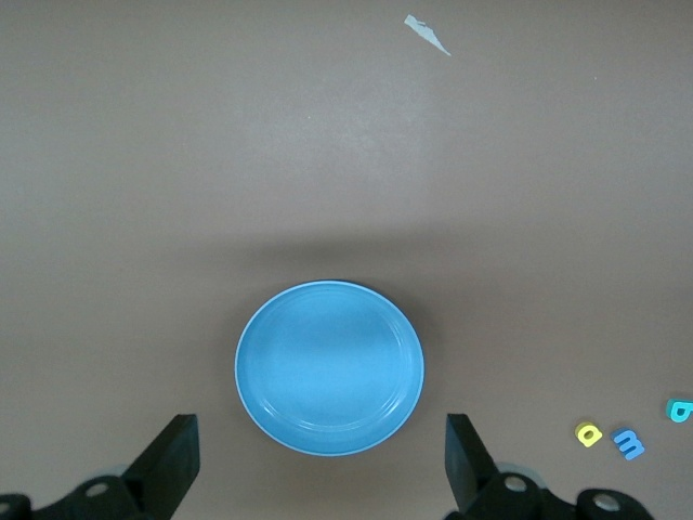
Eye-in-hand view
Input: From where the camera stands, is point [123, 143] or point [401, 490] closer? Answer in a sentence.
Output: Point [123, 143] is in front.
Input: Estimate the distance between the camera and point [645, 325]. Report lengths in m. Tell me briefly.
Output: Looks like 0.456 m.
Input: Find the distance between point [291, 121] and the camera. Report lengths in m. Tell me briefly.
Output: 0.412 m, roughly.
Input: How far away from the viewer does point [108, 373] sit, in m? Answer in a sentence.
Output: The camera is 0.463 m from point [108, 373].
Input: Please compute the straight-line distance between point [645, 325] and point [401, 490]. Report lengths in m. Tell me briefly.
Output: Looks like 0.334 m.
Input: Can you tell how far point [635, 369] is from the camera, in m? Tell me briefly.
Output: Around 0.467 m.
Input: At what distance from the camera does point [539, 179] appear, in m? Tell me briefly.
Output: Around 0.425 m.
